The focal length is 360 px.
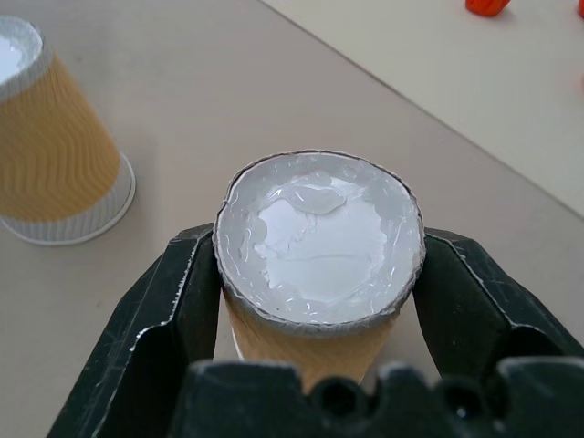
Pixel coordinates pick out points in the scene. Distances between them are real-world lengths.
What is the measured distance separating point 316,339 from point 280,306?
1.1 centimetres

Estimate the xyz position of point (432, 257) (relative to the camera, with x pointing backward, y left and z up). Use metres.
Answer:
(-0.088, -0.035, -0.010)

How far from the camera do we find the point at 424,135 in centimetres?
25.3

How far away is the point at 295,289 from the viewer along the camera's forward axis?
3.17 inches

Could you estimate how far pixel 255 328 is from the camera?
0.083 metres

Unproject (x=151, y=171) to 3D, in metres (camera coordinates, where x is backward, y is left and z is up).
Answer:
(-0.214, 0.081, 0.028)

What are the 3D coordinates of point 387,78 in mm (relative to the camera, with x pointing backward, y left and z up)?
(-287, -78, 111)

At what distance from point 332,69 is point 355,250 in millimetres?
238

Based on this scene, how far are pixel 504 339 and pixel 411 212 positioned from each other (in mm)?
38

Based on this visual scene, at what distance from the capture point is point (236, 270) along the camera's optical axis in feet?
0.270

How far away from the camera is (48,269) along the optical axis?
0.576 ft

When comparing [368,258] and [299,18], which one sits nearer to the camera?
[368,258]

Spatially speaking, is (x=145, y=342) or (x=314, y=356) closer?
(x=145, y=342)

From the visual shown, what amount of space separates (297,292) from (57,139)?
131 millimetres

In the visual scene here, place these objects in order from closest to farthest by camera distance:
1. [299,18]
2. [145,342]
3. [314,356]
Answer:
[145,342] → [314,356] → [299,18]

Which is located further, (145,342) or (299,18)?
(299,18)

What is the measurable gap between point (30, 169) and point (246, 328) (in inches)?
4.83

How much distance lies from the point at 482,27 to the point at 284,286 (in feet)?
1.220

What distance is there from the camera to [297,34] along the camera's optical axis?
31.3cm

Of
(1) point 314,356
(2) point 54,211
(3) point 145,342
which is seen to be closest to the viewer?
(3) point 145,342

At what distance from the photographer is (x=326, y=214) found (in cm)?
9.4

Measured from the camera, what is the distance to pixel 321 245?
0.088m

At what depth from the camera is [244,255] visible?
8.5 centimetres
